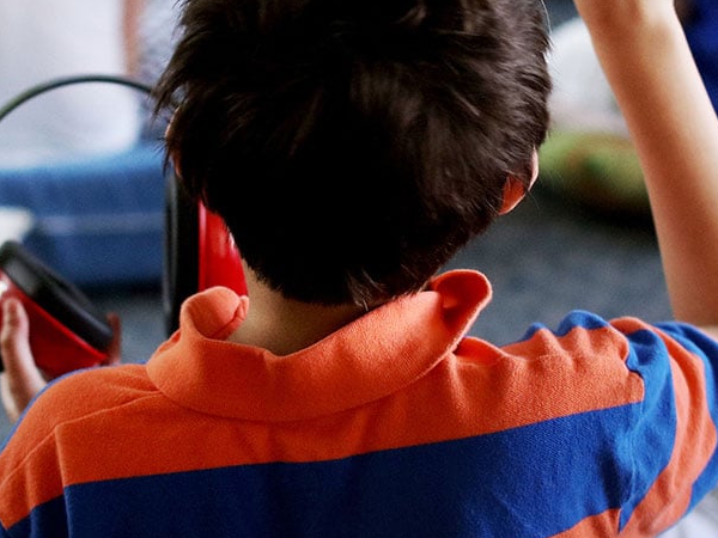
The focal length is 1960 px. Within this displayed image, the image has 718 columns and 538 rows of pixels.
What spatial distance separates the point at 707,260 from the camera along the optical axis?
81 cm

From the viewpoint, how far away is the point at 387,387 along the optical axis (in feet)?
2.41

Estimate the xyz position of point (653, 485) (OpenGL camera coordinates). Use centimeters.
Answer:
(12, -9, -78)

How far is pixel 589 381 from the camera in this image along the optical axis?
756mm

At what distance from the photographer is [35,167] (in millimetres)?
2068

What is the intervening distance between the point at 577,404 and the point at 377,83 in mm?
157

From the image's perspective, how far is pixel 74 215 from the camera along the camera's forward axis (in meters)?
2.06

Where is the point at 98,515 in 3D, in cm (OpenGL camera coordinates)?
(-10, -9, -73)

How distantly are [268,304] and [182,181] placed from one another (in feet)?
0.21

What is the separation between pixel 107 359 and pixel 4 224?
992 millimetres

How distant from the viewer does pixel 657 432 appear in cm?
77

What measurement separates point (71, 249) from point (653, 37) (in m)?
1.38

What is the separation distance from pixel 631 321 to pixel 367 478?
152mm

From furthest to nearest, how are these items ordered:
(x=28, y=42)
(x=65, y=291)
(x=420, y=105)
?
(x=28, y=42) > (x=65, y=291) > (x=420, y=105)

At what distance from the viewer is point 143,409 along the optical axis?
0.73 metres

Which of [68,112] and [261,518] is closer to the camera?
[261,518]

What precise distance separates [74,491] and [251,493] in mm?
65

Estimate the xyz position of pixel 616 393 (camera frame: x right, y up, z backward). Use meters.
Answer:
(0.10, -0.05, -0.76)

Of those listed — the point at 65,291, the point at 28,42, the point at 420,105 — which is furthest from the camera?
the point at 28,42

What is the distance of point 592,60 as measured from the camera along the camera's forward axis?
7.69 feet

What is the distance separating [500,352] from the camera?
0.77 m

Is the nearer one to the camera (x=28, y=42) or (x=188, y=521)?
(x=188, y=521)

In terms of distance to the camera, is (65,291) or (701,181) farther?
(65,291)
